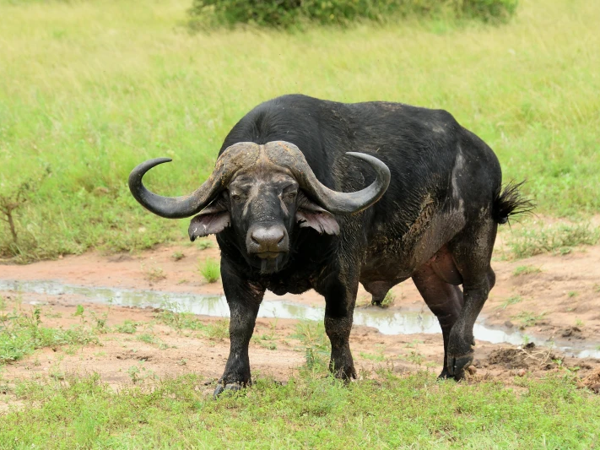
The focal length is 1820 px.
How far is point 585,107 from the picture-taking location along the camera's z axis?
2354 cm

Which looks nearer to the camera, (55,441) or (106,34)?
(55,441)

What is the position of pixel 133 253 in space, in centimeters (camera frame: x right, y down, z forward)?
(-174, 30, 1908)

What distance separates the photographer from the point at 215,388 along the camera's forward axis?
35.1ft

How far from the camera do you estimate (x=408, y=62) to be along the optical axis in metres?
28.8

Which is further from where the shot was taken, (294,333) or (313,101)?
(294,333)

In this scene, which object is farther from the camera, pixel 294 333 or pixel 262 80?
pixel 262 80

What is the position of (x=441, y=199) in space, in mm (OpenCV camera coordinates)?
(995, -178, 12764)

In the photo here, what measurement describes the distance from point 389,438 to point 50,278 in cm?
955

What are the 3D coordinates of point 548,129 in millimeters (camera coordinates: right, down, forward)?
(3138, -1206, 23009)

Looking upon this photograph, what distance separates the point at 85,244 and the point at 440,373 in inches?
274

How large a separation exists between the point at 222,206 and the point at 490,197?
3449 millimetres

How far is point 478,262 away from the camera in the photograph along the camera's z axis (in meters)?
13.4

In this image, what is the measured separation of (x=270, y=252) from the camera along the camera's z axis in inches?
379

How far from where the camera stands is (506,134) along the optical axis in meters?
23.1

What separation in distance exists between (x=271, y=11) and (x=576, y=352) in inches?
878

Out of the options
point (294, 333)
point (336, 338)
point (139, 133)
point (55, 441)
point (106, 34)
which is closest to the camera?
point (55, 441)

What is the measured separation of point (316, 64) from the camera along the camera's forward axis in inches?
1140

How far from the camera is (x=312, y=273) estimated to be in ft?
35.9

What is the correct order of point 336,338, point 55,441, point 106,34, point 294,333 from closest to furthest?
point 55,441, point 336,338, point 294,333, point 106,34

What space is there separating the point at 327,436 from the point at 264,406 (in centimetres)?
100

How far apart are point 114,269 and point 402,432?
9756mm

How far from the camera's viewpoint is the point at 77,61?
3051 cm
